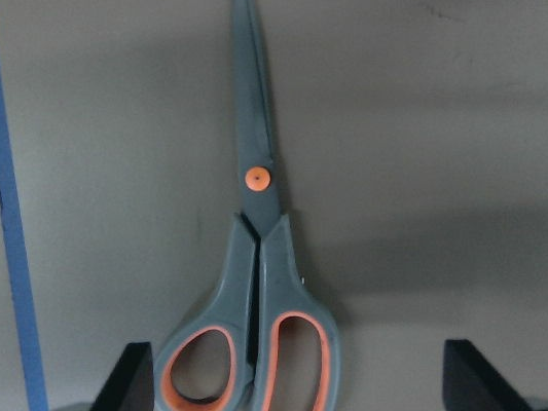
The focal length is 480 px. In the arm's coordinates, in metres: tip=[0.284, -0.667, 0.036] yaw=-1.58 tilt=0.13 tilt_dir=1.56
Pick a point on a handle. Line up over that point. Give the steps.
Handle: pixel (226, 314)
Going straight down, the gripper lands at: (298, 318)
Offset right in the picture: about -0.029 m
Offset up in the picture: about 0.001 m
Picture right, in the arm's axes = (cos(yaw), sin(yaw)) = (cos(-1.58), sin(-1.58)) = (-0.009, -1.000)
Picture up, in the arm's axes = (-sin(yaw), cos(yaw)) = (1.000, -0.009)
Move = offset right * picture right + offset up * picture up = -0.029 * (-0.009, -1.000) + 0.001 * (1.000, -0.009) = (0.001, 0.029) m
New position = tip + move = (0.284, -0.667) + (0.001, 0.029) = (0.285, -0.638) m
Distance to move = sqrt(0.001^2 + 0.029^2) = 0.029 m
Lined up before moving (within 0.02 m)? 0.029 >= 0.02, so no
